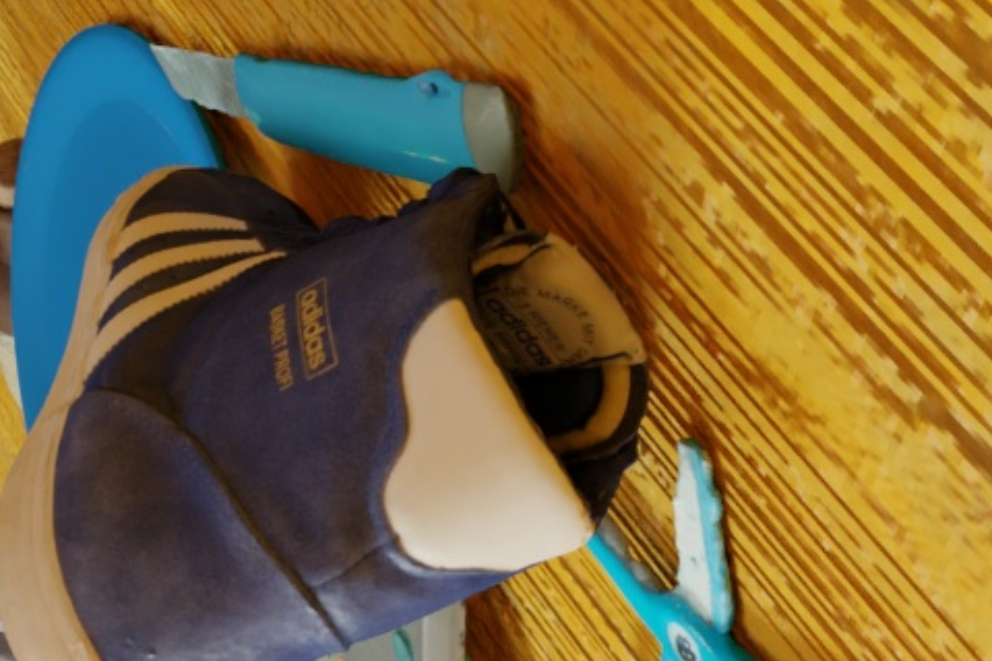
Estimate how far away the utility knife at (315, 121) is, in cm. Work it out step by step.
Opposite edges: (176, 92), (519, 126)
True size parallel to the image plane ≈ 8.8 cm
Apparent size = √((519 − 176)² + (126 − 92)²) = 345 px
Focal length ≈ 1900 px
Depth = focal length × true size / apparent size = 1900 × 8.8 / 345 = 48.5 cm
